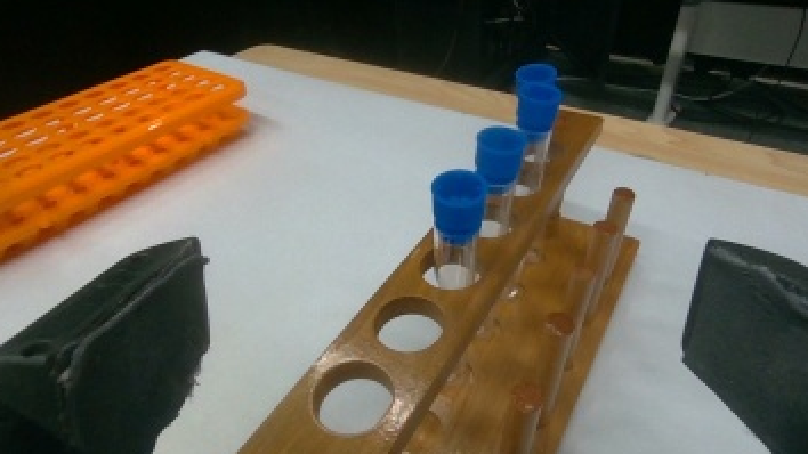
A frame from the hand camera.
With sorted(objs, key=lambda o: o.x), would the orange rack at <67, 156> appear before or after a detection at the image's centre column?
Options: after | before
before
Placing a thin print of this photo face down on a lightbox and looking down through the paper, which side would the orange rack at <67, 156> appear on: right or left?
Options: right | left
right
